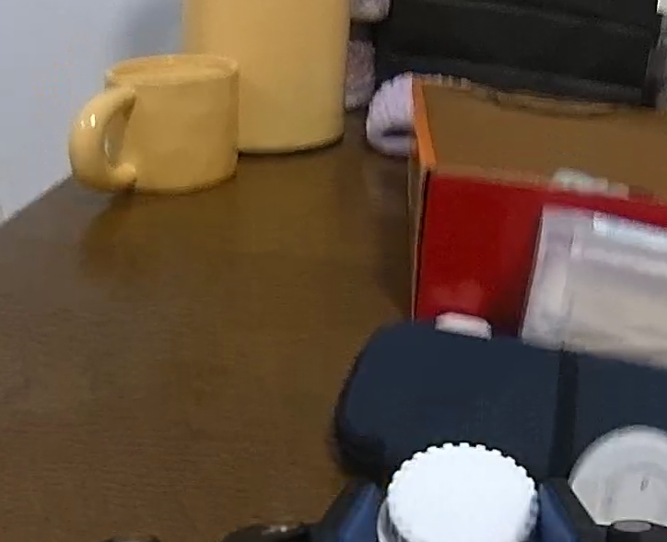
- does the camera sit more than 30 centimetres from the surface at (103, 147)
[a] No
[b] Yes
- b
- does the camera sit more than 30 centimetres from the surface at (350, 127)
[a] No
[b] Yes
- b
- does the camera sit more than 27 centimetres from the surface at (386, 137)
[a] No
[b] Yes
- b
- does the camera sit more than 20 centimetres from the surface at (547, 530)
[a] No
[b] Yes
- a
- does the camera sit more than 10 centimetres from the surface at (544, 250)
[a] Yes
[b] No
- a
- does the camera sit more than 80 centimetres from the surface at (614, 26)
[a] No
[b] Yes
- a
- what is distance of the surface at (74, 112) to the camera
[a] 329.4 centimetres
[b] 165.5 centimetres
[c] 655.5 centimetres
[d] 83.2 centimetres
- d
- Tell me how far it is between the surface at (547, 530) and the surface at (386, 137).
[a] 43.4 centimetres
[b] 74.7 centimetres
- a
